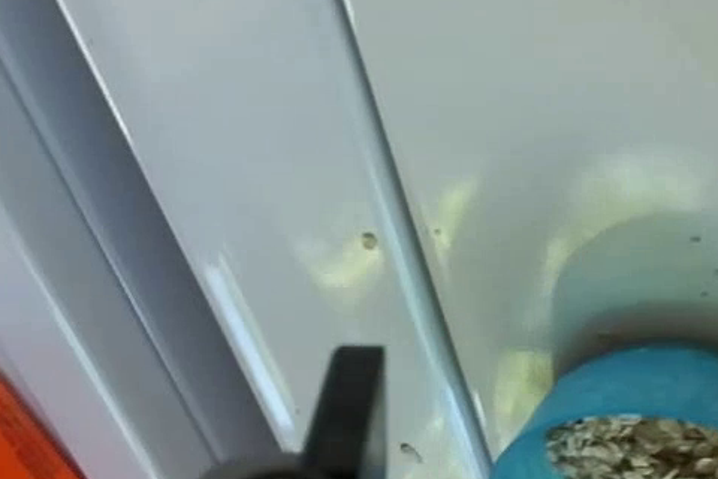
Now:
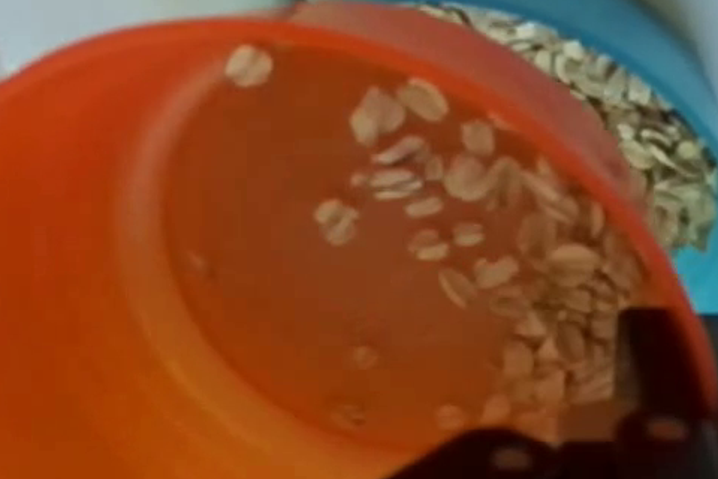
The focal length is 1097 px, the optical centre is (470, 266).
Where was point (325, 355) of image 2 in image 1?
out of view
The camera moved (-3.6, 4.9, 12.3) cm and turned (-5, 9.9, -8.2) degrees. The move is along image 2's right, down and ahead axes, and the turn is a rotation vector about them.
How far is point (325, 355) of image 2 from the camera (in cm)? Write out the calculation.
Match in image 1: out of view, so can't triangulate
Depth ≈ 20.0 cm
